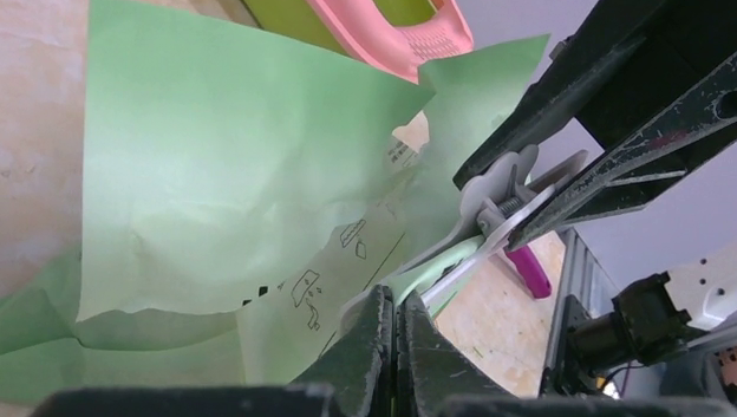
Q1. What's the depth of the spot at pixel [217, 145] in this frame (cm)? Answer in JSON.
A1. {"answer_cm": 15.6}

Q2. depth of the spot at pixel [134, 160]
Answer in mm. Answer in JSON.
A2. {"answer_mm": 145}

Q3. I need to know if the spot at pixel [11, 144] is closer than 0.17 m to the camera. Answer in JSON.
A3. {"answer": false}

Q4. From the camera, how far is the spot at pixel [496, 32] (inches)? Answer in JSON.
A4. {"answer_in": 32.1}

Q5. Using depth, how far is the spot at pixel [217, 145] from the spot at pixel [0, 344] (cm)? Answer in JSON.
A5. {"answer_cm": 15.1}

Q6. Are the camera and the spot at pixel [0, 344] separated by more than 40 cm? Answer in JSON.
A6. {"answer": false}

